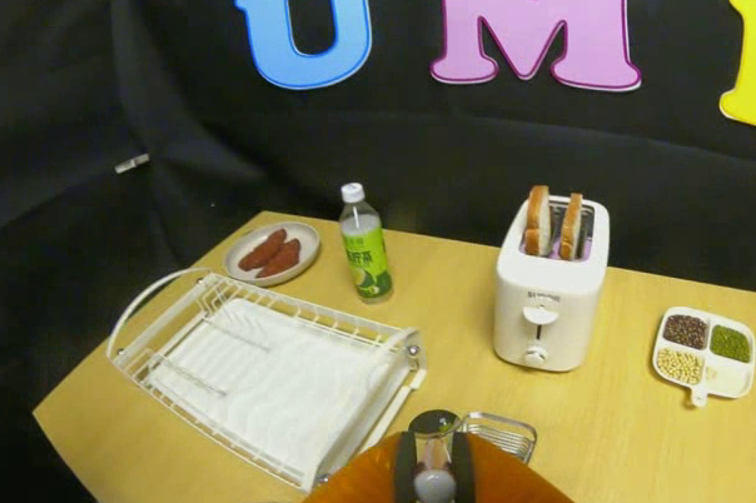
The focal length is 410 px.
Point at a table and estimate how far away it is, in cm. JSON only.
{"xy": [653, 431], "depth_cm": 38.9}
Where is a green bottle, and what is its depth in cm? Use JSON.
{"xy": [364, 244], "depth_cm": 55.6}
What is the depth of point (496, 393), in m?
0.470
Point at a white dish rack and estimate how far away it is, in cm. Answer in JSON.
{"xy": [265, 369], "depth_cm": 51.2}
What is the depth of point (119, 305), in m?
0.880
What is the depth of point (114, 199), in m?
0.817
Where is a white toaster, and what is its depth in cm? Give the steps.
Position in the image: (551, 287)
Endpoints: (497, 282), (601, 287)
Size in the image = sqrt((601 - 497)**2 + (287 - 282)**2) = 104 px
Physical size ~ 11.0 cm
Distance from the camera = focal length * physical size / size in the image = 410 * 11.0 / 104 = 43.4 cm
